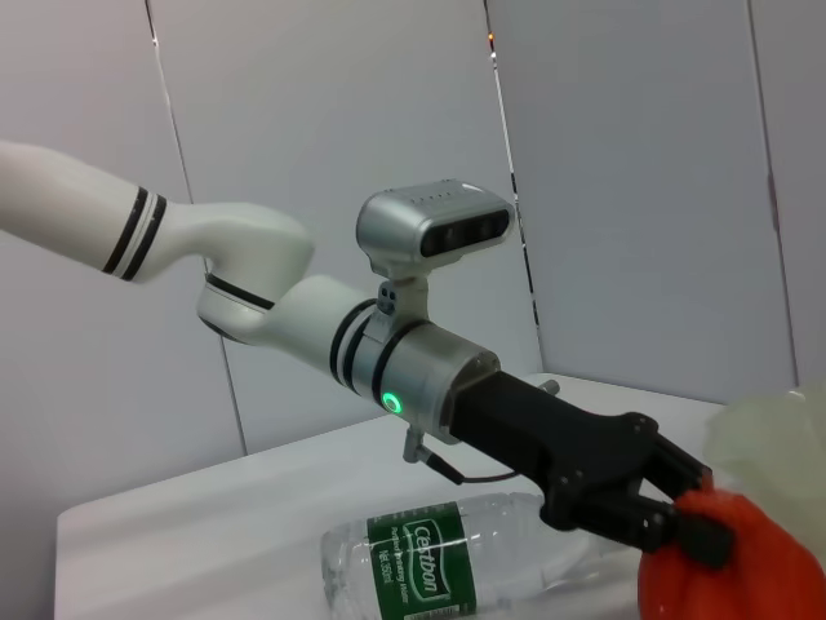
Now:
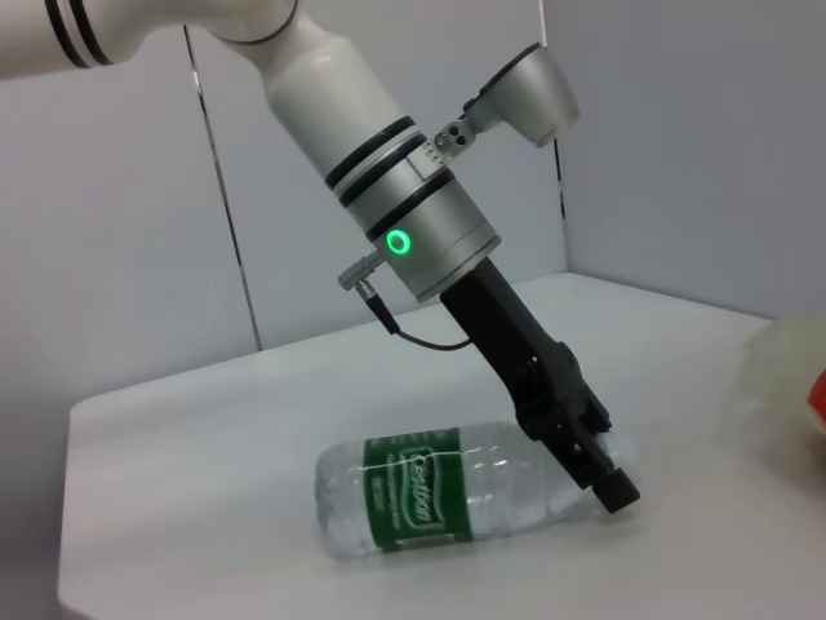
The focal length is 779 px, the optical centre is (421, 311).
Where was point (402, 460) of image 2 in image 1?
[406, 534]
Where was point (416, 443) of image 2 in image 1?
[418, 517]
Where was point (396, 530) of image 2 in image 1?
[405, 604]
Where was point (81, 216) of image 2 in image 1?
[77, 325]
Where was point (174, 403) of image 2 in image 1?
[164, 507]
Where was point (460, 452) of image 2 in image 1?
[461, 523]
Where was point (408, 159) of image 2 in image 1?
moved
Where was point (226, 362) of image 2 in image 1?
[213, 466]
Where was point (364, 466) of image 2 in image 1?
[370, 543]
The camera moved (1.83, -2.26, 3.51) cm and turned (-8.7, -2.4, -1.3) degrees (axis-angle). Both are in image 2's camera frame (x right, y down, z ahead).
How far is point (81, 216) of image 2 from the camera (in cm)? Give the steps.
In image 1: (77, 325)
Lens distortion: small
Without the rotation = (77, 325) rotated by (8.7, 2.4, 1.3) degrees = (113, 199)
Disparity in x = 113 − 81 = 32 px
Pixels from centre = 113 − 421 = -308 px
Depth = (focal length × move right − pixels from centre × move ahead) / disparity = (779 × 1.83 − (-308) × 3.51) / 32 = (1425.57 − (-1081.08)) / 32 = 2506.65 / 32 = 78.3 cm
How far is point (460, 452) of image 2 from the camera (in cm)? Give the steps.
In image 1: (461, 523)
Lens distortion: small
Without the rotation = (461, 523) rotated by (8.7, 2.4, 1.3) degrees = (489, 402)
Disparity in y = 402 − 452 = -50 px
Pixels from centre = 402 − 311 = 91 px
Depth = (focal length × move down − pixels from centre × move ahead) / disparity = (779 × (-2.26) − 91 × 3.51) / (-50) = (-1760.54 − 319.41) / (-50) = -2079.95 / (-50) = 41.6 cm
